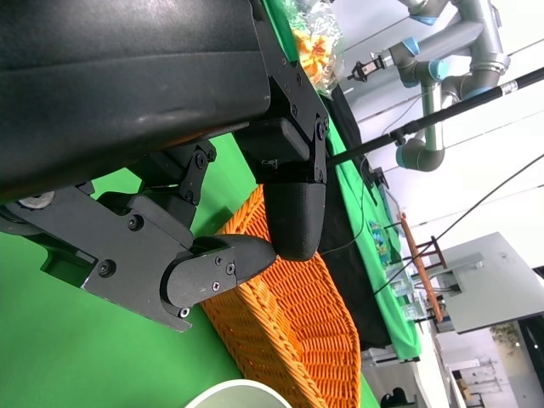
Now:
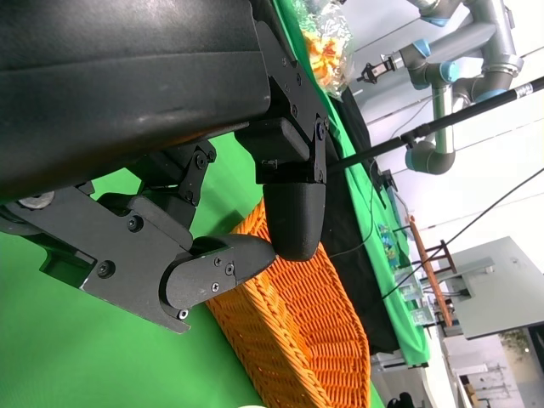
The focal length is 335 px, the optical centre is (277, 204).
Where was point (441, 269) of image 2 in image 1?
[432, 264]
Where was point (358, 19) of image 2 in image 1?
[348, 18]
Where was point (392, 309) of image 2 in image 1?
[383, 305]
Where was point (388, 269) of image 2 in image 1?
[379, 265]
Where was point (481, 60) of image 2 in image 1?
[469, 58]
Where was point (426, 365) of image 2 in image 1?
[417, 359]
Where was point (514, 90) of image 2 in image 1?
[500, 87]
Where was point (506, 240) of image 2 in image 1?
[495, 236]
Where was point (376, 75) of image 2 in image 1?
[366, 73]
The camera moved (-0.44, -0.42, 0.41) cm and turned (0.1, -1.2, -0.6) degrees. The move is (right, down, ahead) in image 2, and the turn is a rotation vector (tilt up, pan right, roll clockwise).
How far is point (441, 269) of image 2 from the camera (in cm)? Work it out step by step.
In image 1: (432, 264)
Lens distortion: small
Corrected for the turn = (432, 264) rotated by (-0.1, 1.2, 0.6) degrees = (440, 267)
Shift in y = 267 − 269 = -2 px, too small to triangulate
Estimated depth ≈ 142.9 cm
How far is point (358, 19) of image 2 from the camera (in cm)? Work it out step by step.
In image 1: (348, 18)
Lens distortion: small
Corrected for the turn = (348, 18) rotated by (-0.1, 1.2, 0.6) degrees = (357, 19)
Shift in x = 357 − 358 = -1 px, too small to triangulate
Estimated depth ≈ 168.9 cm
